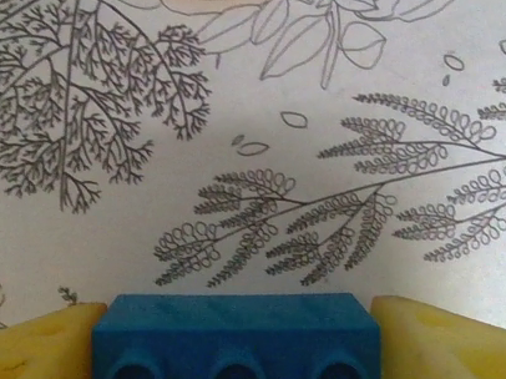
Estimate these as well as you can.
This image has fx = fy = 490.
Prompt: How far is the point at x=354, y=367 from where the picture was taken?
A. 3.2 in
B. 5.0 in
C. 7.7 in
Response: A.

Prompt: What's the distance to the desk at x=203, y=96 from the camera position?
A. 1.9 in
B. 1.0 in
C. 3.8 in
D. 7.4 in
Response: C.

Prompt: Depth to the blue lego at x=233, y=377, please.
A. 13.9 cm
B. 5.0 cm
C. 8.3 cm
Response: C.

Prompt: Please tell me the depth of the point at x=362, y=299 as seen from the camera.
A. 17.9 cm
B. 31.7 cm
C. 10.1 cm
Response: C.

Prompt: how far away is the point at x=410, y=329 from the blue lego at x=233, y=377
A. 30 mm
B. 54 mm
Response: A.

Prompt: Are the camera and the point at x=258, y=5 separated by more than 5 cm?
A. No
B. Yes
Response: B.

